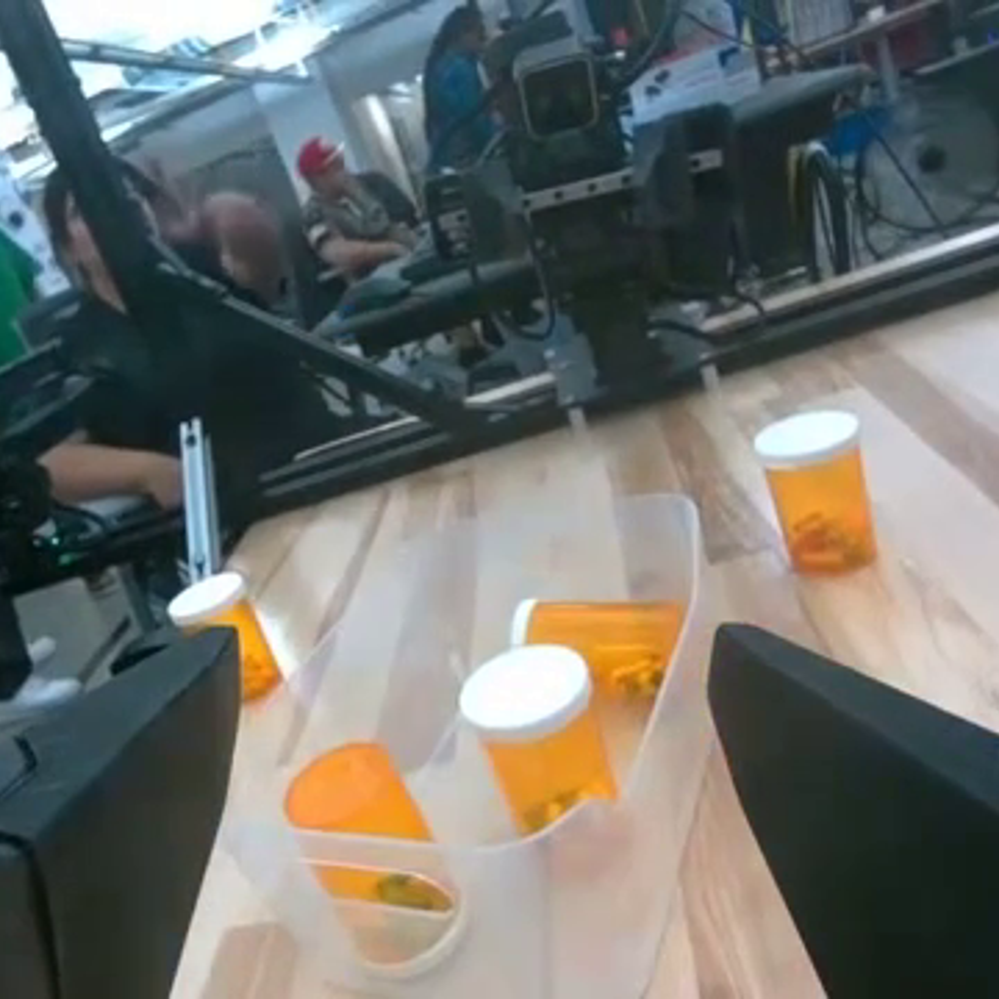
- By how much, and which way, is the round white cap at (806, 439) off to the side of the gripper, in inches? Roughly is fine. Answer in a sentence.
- Lining my fingers up with the round white cap at (806, 439) takes a sideways move of 7 in right.
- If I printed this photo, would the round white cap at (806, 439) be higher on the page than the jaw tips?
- Yes.
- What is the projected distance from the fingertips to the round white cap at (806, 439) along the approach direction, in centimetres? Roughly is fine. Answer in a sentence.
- The approach-axis offset between the TCP and the round white cap at (806, 439) is 30 cm.
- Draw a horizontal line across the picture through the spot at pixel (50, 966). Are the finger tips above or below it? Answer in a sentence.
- In the picture, the finger tips are above the spot at pixel (50, 966).
